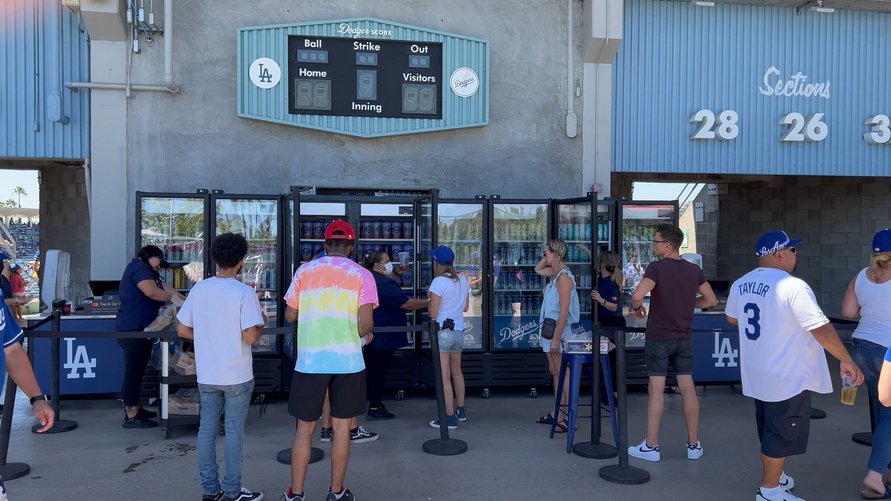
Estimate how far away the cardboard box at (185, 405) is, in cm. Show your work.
Endpoints: (167, 405), (200, 405)
Physical size ≈ 28.7 cm
Size in the image = 200 − 167 = 33 px
Focal length ≈ 680 px
Depth = focal length × physical size / size in the image = 680 × 28.7 / 33 = 591.4 cm
